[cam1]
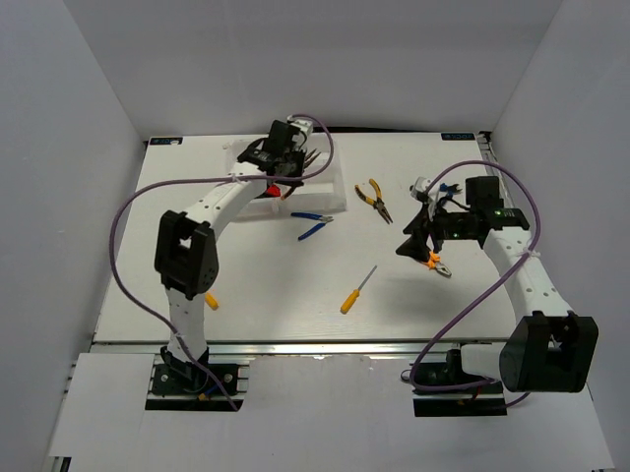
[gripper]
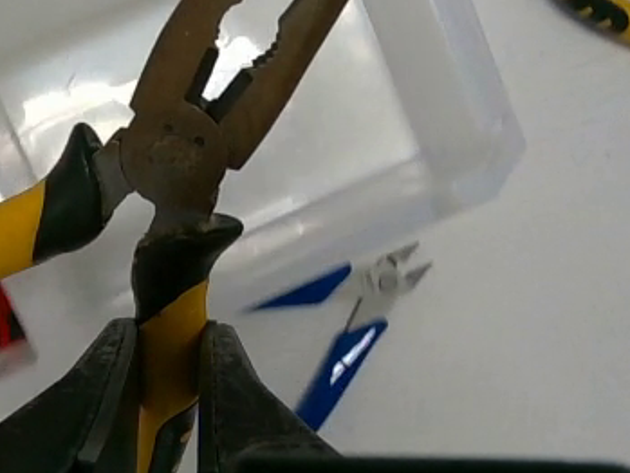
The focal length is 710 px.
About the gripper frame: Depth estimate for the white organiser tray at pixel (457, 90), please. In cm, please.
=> 25.7 cm
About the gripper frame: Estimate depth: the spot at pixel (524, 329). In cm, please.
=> 31.2 cm
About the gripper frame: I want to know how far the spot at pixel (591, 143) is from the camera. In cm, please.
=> 31.1 cm
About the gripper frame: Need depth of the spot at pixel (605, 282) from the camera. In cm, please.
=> 31.8 cm
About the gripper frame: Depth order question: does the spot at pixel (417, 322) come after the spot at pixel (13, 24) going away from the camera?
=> yes
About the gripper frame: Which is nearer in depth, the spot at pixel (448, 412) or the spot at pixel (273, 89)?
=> the spot at pixel (273, 89)
